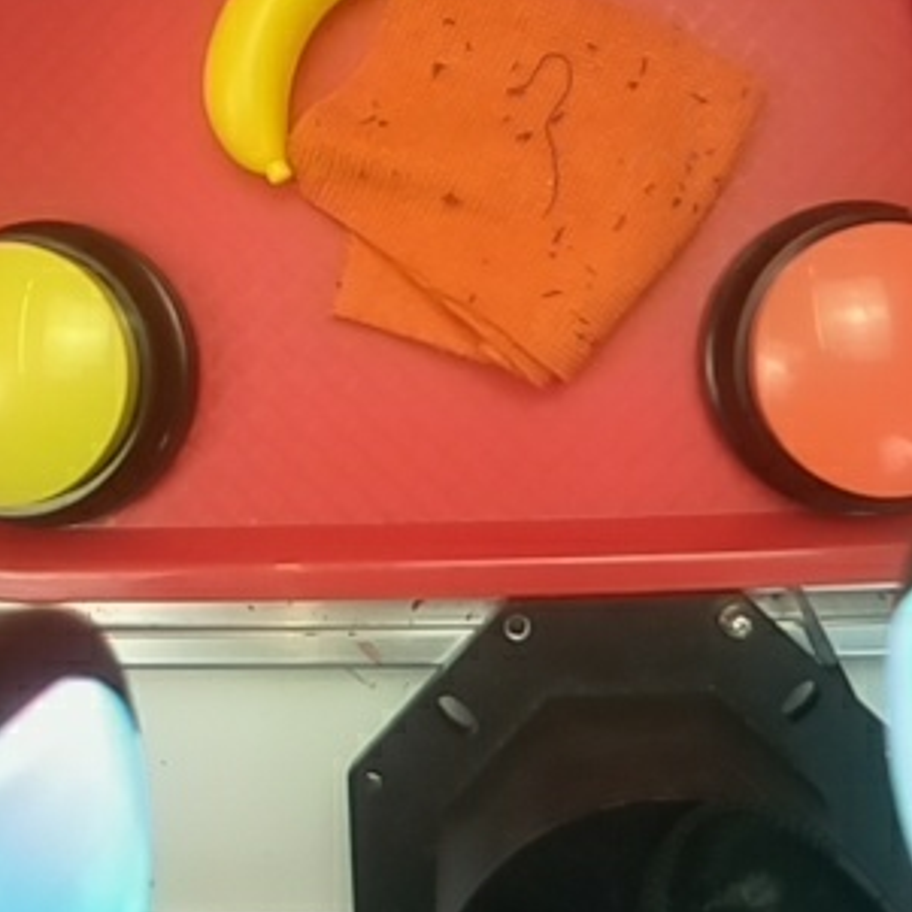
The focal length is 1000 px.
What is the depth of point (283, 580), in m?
0.275
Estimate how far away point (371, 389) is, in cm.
28.8
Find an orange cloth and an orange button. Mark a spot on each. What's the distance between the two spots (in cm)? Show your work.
Orange cloth: pixel (531, 162), depth ≈ 27.4 cm
Orange button: pixel (883, 362), depth ≈ 25.8 cm
Difference across the image ≈ 10.6 cm
Depth difference = 27.4 − 25.8 = 1.6 cm
Total distance = √(difference across the image² + depth difference²) = √(10.6² + 1.6²) = 10.7 cm
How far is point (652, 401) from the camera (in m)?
0.289
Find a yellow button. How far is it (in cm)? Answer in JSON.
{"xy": [19, 374], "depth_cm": 25.2}
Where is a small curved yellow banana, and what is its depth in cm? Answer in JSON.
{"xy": [307, 22], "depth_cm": 27.7}
